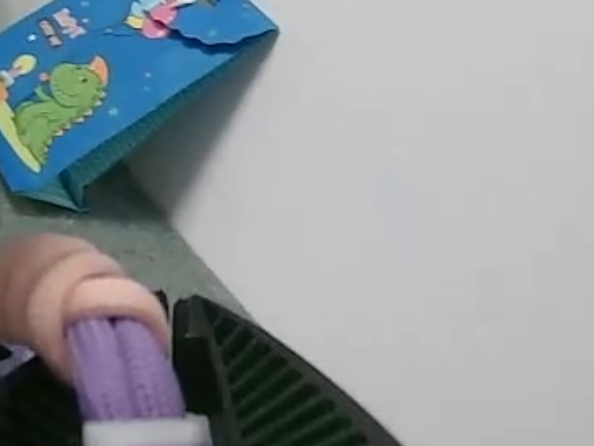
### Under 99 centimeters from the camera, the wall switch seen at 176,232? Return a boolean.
no wall switch in view

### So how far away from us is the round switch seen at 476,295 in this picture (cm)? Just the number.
not in frame

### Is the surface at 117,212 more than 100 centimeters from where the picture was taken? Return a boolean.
false

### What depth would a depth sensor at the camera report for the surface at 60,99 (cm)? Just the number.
65.2

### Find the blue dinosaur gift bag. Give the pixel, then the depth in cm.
108,63, 66.4 centimeters

